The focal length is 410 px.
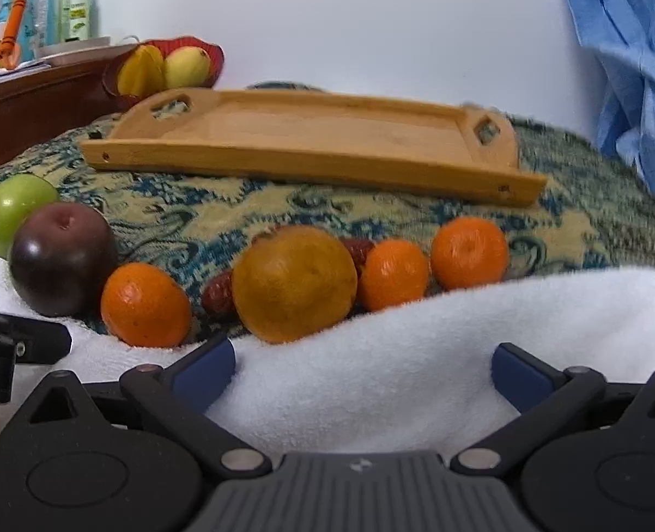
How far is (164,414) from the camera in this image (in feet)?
0.233

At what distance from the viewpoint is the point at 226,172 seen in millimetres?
298

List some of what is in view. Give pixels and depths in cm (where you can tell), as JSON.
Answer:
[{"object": "wooden tray", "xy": [313, 138]}, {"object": "dried date", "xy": [218, 293], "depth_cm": 18.0}]

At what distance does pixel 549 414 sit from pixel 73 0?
1001 millimetres

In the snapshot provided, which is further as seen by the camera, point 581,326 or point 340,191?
point 340,191

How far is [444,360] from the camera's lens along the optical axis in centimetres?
14.6

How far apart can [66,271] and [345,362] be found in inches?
5.46

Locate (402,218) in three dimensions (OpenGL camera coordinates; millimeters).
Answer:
(48, 30, -257)

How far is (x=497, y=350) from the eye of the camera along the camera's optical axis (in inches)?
5.12

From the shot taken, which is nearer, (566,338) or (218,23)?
(566,338)

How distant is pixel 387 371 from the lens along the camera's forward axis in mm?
140

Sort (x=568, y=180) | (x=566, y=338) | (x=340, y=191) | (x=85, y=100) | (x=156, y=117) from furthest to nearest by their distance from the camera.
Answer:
(x=85, y=100) → (x=156, y=117) → (x=568, y=180) → (x=340, y=191) → (x=566, y=338)

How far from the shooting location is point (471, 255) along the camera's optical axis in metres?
0.187

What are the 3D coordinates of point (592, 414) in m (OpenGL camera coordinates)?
(0.057, -0.034, -0.071)

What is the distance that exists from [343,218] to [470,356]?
0.433ft

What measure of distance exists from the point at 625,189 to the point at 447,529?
0.451 m

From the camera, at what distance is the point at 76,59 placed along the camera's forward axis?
55.1 centimetres

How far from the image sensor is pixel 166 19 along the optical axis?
2.432 feet
